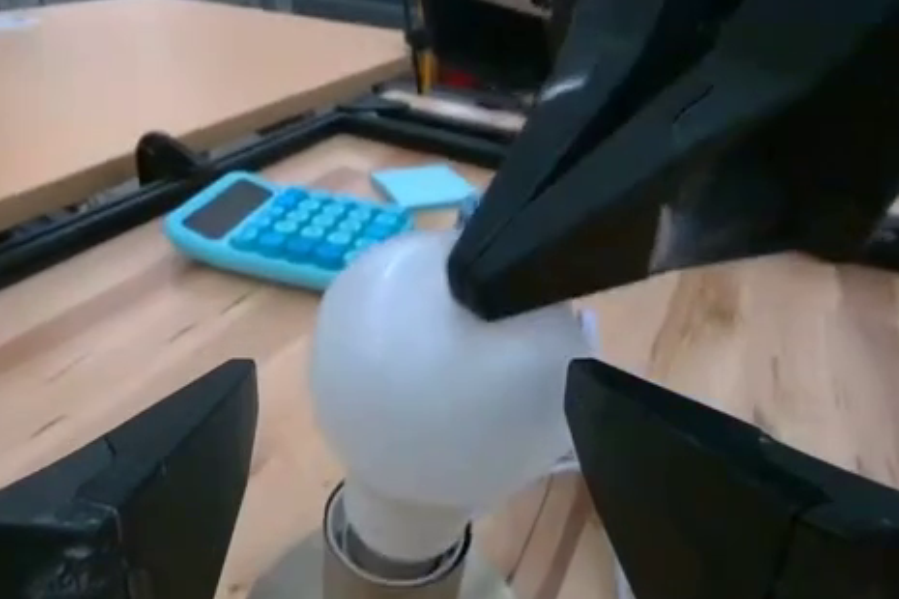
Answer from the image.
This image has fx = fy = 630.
- Horizontally in the photo, is the path from the bulb located at x=435, y=381 to the blue calculator located at x=267, y=230 to the right or to the left?
- Left.
- Thinking about the bulb located at x=435, y=381, would the blue calculator located at x=267, y=230 need to go farther away from the camera or closer to the camera to end up in the same spot?
- Closer.
- Assuming the blue calculator located at x=267, y=230 stays put, should the bulb located at x=435, y=381 be carried down or up in the picture to reach it?
- Up.
